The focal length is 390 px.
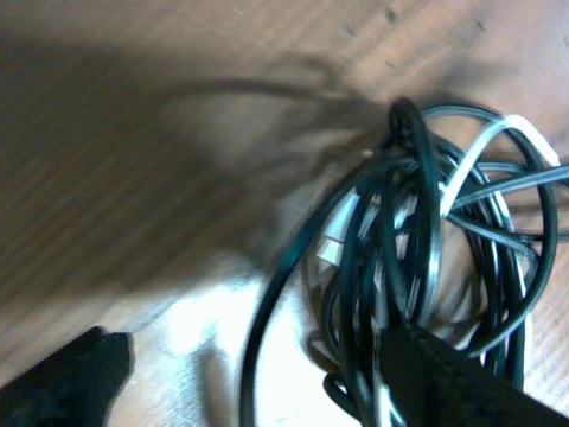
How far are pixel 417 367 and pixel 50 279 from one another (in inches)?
4.46

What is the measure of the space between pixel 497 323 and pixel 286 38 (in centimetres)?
13.2

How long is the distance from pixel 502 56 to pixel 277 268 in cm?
12.1

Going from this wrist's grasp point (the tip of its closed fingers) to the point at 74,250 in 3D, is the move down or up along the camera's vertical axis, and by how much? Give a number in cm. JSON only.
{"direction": "up", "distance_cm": 2.1}

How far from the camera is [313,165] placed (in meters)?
0.142

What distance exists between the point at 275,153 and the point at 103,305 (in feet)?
0.261

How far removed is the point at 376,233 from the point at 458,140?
0.236 feet

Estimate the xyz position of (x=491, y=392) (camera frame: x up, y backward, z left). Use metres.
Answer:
(-0.030, -0.067, -0.035)

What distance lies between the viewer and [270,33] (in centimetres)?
13.1

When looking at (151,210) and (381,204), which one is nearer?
(381,204)

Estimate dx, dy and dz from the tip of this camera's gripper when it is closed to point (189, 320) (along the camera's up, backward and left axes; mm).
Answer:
(-5, -41, 26)

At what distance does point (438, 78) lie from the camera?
151 millimetres

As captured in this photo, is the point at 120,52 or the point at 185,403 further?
the point at 185,403

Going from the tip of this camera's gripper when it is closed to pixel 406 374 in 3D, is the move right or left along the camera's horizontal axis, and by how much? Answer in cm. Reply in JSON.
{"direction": "right", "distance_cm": 3.6}

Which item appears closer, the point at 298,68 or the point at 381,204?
the point at 381,204

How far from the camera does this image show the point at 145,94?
12.3 cm

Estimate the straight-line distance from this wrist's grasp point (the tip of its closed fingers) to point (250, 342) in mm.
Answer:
49

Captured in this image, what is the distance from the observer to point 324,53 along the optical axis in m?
0.137

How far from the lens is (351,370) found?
10.7 cm

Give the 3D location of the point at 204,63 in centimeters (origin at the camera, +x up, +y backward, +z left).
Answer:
(5.0, -12.7, 2.7)

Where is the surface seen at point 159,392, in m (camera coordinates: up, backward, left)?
(-0.065, -0.137, 0.046)

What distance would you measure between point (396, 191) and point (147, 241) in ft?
0.268

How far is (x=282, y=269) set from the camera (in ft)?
0.464

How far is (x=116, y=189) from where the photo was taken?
124 mm

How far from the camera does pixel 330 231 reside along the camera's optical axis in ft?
0.444
